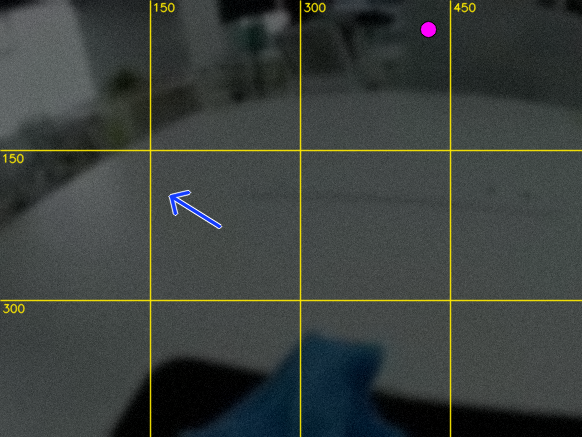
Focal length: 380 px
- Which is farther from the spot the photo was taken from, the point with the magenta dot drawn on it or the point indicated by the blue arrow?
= point with the magenta dot drawn on it
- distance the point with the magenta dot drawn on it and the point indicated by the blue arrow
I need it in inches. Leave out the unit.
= 29.7
